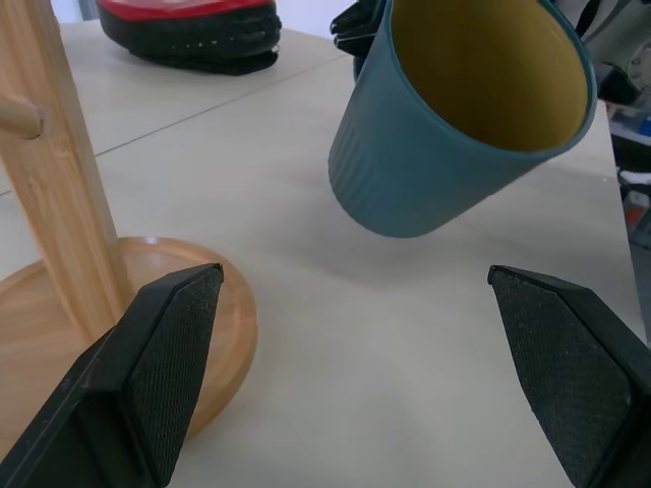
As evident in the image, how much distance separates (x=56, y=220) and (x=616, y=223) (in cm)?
37.5

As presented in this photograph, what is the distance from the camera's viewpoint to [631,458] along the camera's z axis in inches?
2.40

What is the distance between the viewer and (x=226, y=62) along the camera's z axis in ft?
1.558

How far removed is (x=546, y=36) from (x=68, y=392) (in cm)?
20.0

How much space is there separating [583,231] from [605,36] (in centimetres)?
13.9

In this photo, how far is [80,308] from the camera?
0.515 feet

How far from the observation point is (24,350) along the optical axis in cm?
17.7

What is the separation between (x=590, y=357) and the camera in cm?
6.6

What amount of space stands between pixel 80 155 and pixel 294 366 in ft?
0.399

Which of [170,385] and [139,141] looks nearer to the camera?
[170,385]

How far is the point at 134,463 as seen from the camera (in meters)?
0.062

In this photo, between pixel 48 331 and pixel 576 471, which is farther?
pixel 48 331

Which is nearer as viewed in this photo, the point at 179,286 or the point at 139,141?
the point at 179,286

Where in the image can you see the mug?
(458, 113)

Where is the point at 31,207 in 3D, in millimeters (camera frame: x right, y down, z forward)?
(-93, -12, 125)

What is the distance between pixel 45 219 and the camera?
0.129 meters

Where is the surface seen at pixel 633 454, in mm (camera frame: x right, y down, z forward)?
(47, 32, 61)

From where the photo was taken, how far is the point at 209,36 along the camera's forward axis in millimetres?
442
